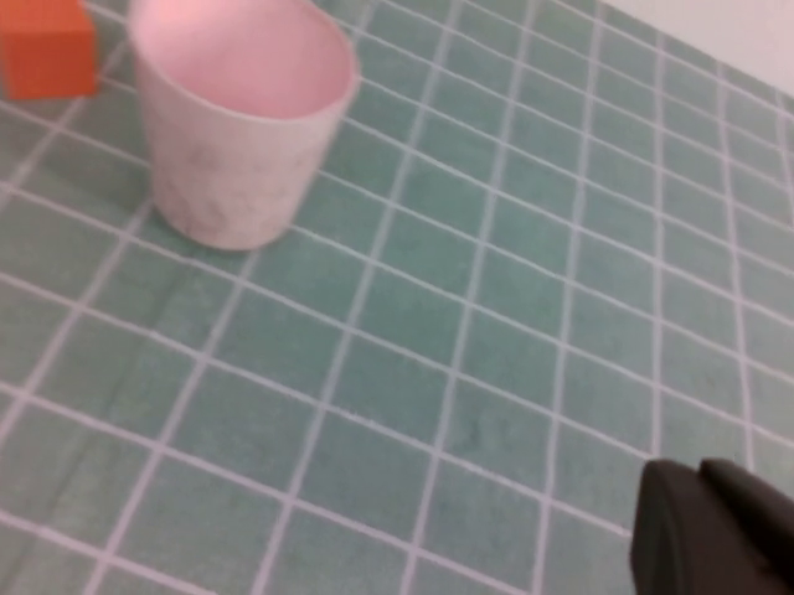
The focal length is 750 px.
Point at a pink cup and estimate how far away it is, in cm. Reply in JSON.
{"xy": [249, 81], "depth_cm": 32.1}
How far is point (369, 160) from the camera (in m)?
0.384
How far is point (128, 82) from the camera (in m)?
0.357
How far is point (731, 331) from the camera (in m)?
0.405
